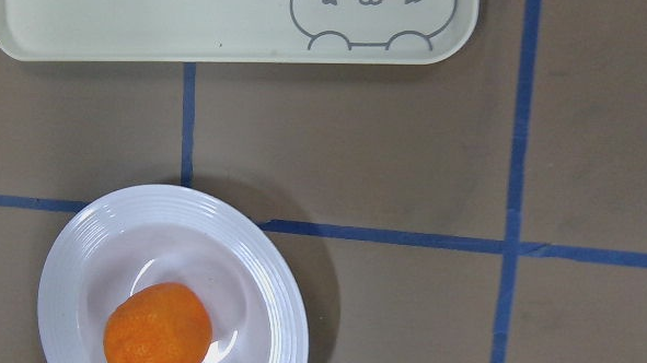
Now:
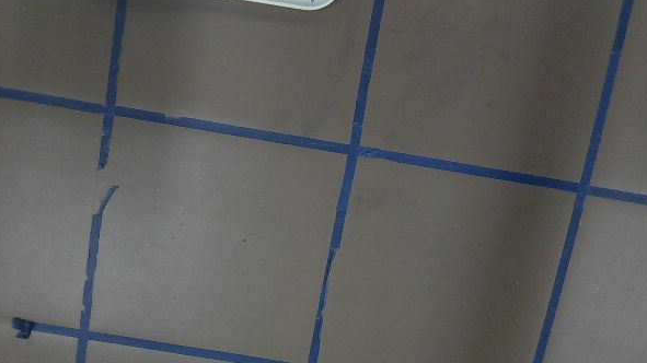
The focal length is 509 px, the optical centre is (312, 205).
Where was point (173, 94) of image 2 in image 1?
[258, 194]
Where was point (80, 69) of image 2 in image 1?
[148, 174]
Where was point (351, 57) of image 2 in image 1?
[496, 118]
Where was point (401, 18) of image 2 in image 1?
[567, 53]
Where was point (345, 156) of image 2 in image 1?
[499, 258]
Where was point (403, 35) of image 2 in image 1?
[572, 78]
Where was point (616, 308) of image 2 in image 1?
out of view
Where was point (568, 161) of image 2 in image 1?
out of view
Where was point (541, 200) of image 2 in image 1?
out of view
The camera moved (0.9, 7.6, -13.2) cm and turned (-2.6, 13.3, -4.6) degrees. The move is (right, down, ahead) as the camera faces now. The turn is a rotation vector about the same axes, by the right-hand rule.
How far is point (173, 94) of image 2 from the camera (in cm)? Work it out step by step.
In image 1: (258, 194)
Lens distortion: small
Corrected for the turn = (258, 194) rotated by (2.6, -13.3, 4.6) degrees = (135, 160)
Shift in y = 160 − 94 = 66 px
Pixels from centre = 160 − 205 = -45 px
Depth = (focal length × move down − pixels from centre × move ahead) ÷ shift = (509 × 7.6 − (-45) × (-13.2)) ÷ 66 = (3868.4 − 594) ÷ 66 = 3274.4 ÷ 66 = 49.6 cm
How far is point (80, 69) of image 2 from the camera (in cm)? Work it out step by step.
In image 1: (148, 174)
Lens distortion: small
Corrected for the turn = (148, 174) rotated by (2.6, -13.3, 4.6) degrees = (8, 126)
Shift in x = 8 − 80 = -72 px
Pixels from centre = 8 − 312 = -304 px
Depth = (focal length × move right − pixels from centre × move ahead) ÷ shift = (509 × 0.9 − (-304) × (-13.2)) ÷ (-72) = (458.1 − 4012.8) ÷ (-72) = -3554.7 ÷ (-72) = 49.4 cm
